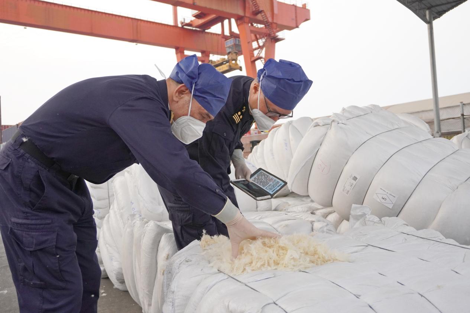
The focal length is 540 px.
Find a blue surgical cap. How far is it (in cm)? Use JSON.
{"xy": [203, 83], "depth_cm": 210.5}
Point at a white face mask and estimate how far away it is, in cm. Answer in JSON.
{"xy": [188, 126], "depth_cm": 220.6}
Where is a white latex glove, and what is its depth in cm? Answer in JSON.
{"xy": [239, 227], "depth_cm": 200.4}
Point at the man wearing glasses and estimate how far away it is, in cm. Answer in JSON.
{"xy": [228, 137], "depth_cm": 268.3}
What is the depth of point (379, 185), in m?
3.159
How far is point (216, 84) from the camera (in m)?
2.144
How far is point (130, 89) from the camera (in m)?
1.973
